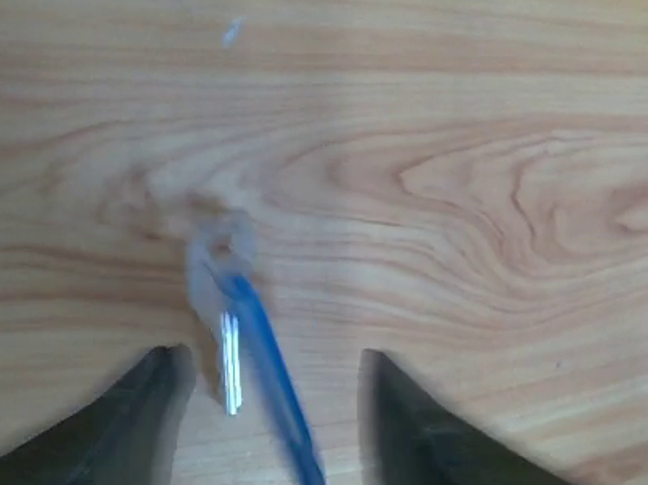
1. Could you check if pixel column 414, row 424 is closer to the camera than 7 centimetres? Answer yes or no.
no
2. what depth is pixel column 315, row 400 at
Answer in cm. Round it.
Approximately 19 centimetres.
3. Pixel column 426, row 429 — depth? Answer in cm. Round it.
Pixel column 426, row 429 sits about 10 centimetres away.
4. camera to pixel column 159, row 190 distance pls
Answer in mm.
Approximately 155 millimetres.
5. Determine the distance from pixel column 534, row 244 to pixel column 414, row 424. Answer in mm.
Straight line: 124 millimetres.
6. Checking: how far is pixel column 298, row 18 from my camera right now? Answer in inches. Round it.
Its depth is about 6 inches.
